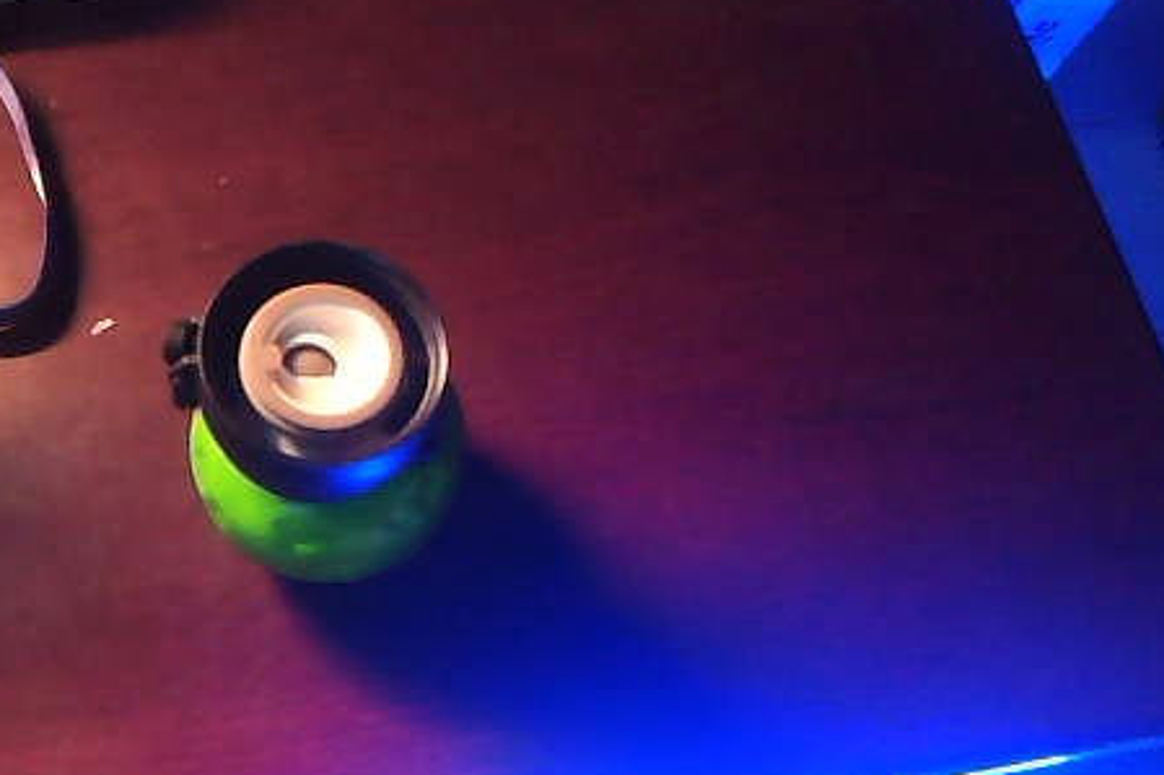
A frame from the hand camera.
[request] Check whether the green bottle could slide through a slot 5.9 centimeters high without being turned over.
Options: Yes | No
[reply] No
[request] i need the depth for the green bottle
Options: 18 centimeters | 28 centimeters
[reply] 28 centimeters
